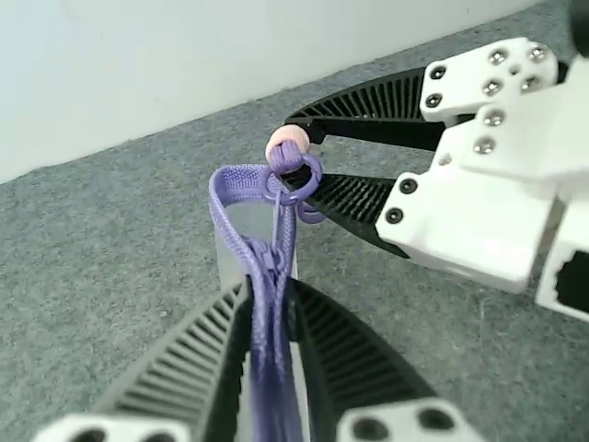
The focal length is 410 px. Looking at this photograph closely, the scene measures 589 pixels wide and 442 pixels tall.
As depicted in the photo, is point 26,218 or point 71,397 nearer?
point 71,397

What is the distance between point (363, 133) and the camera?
179mm

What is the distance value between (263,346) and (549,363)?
29.9 centimetres

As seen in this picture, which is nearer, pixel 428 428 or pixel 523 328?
pixel 428 428

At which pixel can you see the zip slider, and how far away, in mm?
[269,259], 137 mm

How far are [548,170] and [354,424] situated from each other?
0.079 meters

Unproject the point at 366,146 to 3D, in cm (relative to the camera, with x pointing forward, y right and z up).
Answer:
(48.6, 8.6, 8.8)

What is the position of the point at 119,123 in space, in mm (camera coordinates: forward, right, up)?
(501, -209, 118)

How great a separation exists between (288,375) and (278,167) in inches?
3.54

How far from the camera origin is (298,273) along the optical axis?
0.383 meters

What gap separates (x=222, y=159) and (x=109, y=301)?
200mm

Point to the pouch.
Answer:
[228,222]

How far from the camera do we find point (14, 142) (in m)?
0.463

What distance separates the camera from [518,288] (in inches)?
4.58

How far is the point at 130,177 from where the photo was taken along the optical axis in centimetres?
47.8

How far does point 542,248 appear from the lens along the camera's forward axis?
11.1cm

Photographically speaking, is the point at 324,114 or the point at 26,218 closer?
the point at 324,114

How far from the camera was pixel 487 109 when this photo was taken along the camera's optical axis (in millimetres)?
124

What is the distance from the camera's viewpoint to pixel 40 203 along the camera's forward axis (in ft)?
1.510
